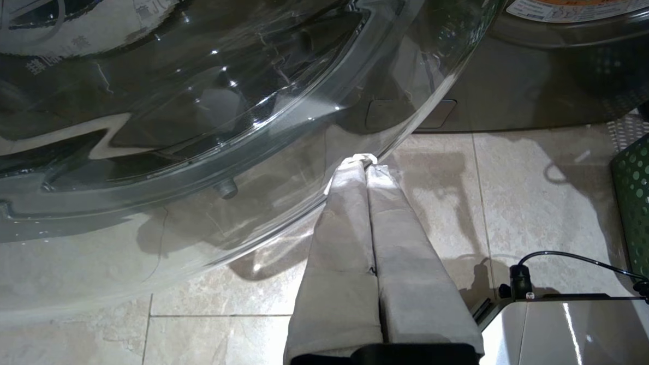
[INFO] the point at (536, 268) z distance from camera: 27 inches
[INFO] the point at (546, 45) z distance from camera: 21 inches
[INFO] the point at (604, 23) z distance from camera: 20 inches
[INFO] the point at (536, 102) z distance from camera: 27 inches
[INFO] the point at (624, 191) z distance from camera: 28 inches
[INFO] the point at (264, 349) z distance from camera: 26 inches
